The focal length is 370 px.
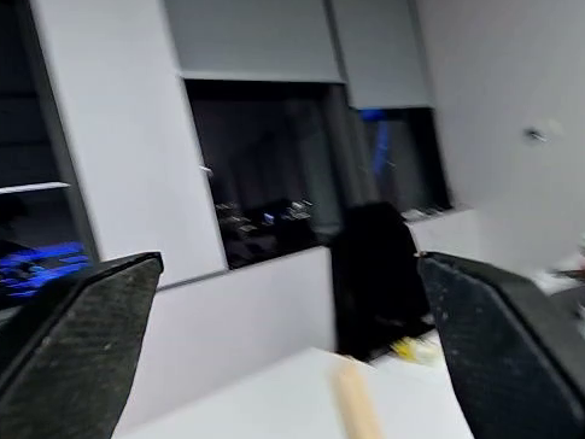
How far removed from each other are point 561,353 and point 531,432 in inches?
0.56

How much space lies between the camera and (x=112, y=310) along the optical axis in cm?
7.7

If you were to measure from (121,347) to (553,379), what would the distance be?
0.265 feet

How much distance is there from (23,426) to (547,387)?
7.9 centimetres

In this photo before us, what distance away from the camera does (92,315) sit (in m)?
0.07

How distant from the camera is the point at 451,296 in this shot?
8.2 cm

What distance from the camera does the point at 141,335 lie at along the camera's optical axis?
9.0 centimetres

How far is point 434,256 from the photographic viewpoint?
0.311 feet

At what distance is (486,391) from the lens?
6.8cm

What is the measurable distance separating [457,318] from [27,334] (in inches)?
3.24

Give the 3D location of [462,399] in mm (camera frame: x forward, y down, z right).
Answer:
(78, 40, 37)

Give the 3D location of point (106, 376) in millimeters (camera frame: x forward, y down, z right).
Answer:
(74, 32, -38)

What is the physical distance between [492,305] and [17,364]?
0.08m

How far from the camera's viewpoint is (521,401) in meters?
0.06

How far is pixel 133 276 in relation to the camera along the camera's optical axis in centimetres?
8.6

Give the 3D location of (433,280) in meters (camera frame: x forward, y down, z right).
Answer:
(0.092, 0.016, 0.036)

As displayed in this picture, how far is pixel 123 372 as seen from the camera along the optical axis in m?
0.08
